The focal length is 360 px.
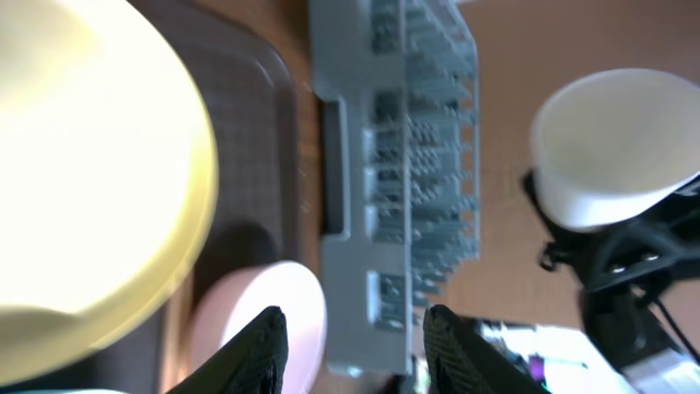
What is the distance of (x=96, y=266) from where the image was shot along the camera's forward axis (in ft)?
0.618

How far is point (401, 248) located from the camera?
36.0 cm

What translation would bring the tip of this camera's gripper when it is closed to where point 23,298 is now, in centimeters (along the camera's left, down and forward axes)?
(15.0, 1.2, 6.6)

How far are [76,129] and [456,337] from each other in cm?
20.5

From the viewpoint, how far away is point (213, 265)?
0.263 m

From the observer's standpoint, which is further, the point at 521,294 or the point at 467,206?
the point at 521,294

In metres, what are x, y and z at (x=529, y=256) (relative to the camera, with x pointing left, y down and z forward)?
(-0.439, 0.147, 0.878)

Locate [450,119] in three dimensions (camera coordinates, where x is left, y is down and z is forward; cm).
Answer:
(-21.0, -16.8, 76.7)

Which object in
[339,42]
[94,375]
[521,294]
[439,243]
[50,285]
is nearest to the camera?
[50,285]

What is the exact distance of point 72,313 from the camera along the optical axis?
0.177m

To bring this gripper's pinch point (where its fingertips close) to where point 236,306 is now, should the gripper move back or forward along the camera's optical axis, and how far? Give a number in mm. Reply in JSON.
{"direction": "forward", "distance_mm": 135}

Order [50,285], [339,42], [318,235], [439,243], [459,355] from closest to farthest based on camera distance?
[459,355] → [50,285] → [339,42] → [318,235] → [439,243]

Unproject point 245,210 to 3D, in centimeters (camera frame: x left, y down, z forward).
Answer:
(8.9, 1.1, 29.3)

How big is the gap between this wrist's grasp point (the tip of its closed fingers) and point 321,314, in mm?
228

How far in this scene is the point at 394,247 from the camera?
0.363 metres

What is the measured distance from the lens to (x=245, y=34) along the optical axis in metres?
0.281

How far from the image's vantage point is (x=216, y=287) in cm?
26.2

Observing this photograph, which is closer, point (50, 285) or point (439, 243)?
point (50, 285)

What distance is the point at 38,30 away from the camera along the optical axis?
0.537 feet

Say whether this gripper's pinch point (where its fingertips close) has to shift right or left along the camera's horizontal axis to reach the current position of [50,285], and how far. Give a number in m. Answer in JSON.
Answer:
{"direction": "left", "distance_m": 0.146}

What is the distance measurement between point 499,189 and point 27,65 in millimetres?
891

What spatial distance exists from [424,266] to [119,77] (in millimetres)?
454

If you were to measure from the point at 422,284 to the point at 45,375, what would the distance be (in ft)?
1.469

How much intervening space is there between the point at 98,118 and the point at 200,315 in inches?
5.44

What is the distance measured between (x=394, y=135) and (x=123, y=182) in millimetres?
235

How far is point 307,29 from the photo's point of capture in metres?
0.370

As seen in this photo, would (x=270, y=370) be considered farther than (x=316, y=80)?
No
